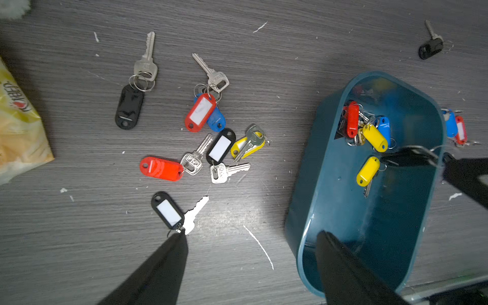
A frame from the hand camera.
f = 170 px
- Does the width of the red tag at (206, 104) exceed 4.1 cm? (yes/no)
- no
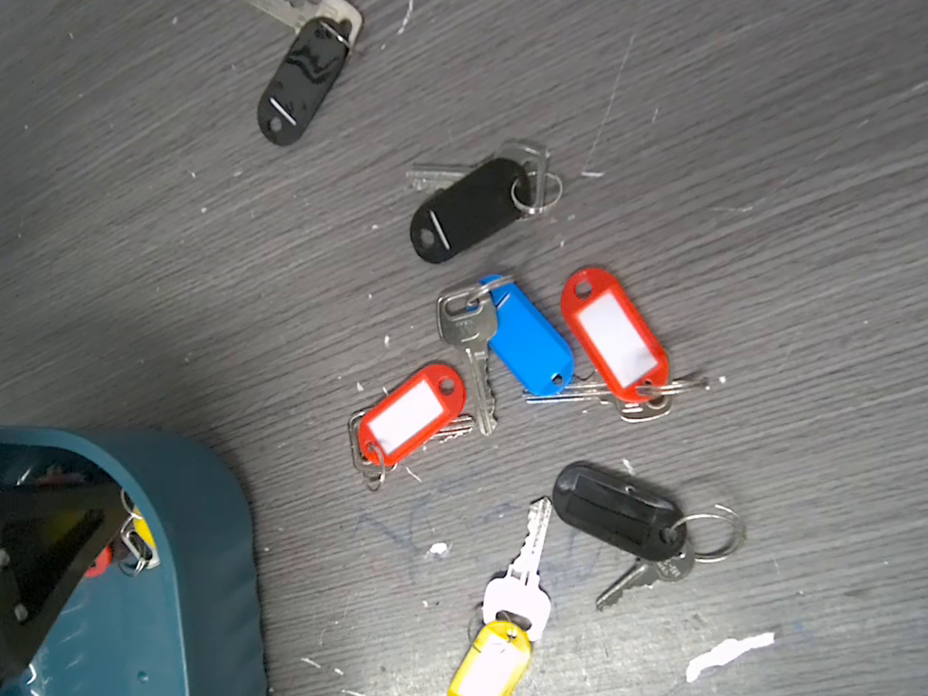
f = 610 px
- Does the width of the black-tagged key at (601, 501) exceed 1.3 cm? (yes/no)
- yes
